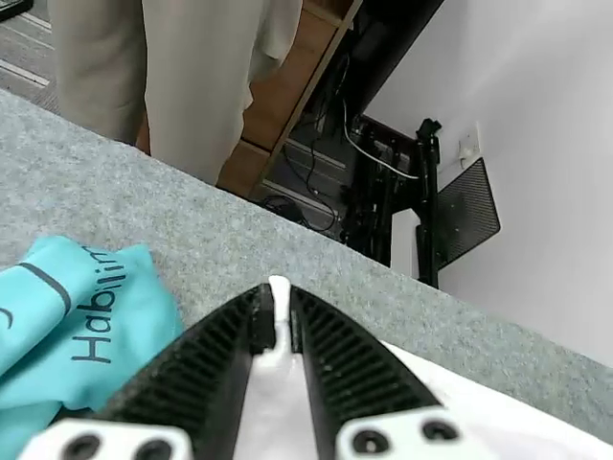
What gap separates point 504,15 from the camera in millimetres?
987

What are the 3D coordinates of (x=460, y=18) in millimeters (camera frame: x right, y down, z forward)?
(387, -482, 1029)

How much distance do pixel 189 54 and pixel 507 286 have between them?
0.740m

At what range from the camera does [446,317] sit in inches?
14.16

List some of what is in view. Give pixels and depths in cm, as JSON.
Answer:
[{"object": "teal shirt", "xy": [67, 327], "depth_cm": 21.4}]

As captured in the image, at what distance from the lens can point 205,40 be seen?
0.455m

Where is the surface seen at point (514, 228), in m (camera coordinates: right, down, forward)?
(0.447, 0.010, 0.894)

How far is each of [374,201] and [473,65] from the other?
416mm

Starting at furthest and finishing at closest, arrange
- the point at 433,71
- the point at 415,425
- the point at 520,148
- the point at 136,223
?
the point at 433,71 > the point at 520,148 > the point at 136,223 > the point at 415,425

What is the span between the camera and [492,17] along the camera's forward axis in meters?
1.001

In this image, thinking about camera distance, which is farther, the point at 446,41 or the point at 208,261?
the point at 446,41

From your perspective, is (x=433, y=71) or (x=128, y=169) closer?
(x=128, y=169)

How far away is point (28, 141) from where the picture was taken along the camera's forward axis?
0.325m

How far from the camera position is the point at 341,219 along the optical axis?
115.8 centimetres

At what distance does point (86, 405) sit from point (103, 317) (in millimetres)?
43

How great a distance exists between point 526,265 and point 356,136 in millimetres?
667

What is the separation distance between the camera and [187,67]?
483 millimetres

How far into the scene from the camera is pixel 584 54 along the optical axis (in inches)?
31.77
